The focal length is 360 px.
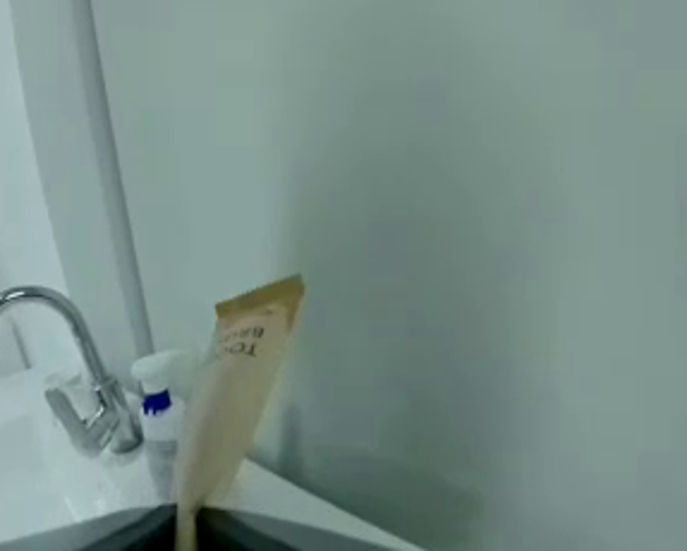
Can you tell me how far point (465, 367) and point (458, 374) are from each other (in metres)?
0.012

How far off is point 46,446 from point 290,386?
49.0 cm

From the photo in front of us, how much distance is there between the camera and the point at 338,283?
42.4 centimetres

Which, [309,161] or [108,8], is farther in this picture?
[108,8]

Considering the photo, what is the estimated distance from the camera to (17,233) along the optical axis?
679 millimetres

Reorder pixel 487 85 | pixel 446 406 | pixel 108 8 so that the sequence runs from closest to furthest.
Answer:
pixel 487 85
pixel 446 406
pixel 108 8

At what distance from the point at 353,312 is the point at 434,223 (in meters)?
0.133

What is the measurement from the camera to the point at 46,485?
1.377 feet

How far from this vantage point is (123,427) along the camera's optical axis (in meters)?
0.381

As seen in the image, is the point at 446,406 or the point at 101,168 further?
the point at 101,168

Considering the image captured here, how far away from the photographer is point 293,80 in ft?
1.286

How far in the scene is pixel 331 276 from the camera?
427 millimetres

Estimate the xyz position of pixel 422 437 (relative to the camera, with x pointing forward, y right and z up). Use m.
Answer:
(0.404, 0.098, -0.178)

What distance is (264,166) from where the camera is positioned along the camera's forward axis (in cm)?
44.0

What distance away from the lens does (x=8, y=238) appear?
2.530ft

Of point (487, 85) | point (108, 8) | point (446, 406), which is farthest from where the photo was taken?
point (108, 8)

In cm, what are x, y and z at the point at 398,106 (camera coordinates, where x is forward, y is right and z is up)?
(34.7, 5.7, 15.7)

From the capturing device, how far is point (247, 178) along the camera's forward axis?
458 millimetres

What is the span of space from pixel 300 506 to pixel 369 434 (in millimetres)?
163

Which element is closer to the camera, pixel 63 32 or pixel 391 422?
pixel 391 422

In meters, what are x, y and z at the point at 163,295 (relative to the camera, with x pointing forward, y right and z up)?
(0.624, -0.334, -0.033)

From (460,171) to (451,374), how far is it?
19.3 cm

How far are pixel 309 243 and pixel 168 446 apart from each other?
10.82 inches
